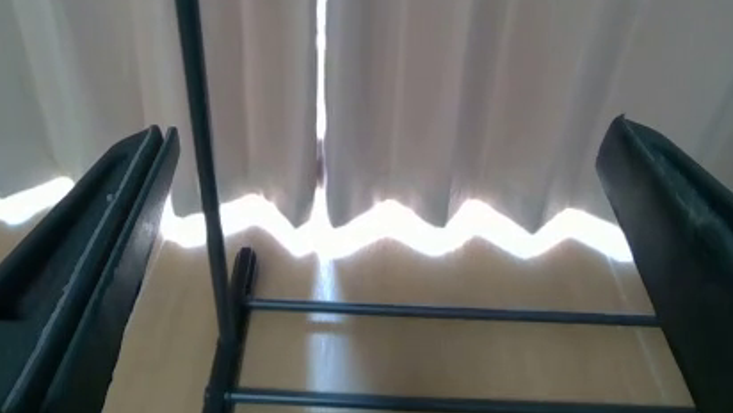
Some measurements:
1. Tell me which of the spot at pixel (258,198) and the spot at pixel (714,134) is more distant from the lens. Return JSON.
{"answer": "spot at pixel (258,198)"}
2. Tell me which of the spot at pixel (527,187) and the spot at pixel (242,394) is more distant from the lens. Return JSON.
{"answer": "spot at pixel (527,187)"}
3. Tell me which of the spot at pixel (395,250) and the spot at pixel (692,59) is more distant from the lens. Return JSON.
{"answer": "spot at pixel (395,250)"}
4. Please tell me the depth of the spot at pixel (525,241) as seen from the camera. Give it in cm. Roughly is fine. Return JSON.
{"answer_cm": 108}
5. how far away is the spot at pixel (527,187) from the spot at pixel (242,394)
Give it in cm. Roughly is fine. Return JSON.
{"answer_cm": 58}
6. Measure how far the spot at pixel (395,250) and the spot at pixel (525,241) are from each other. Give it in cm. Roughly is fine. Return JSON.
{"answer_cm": 24}
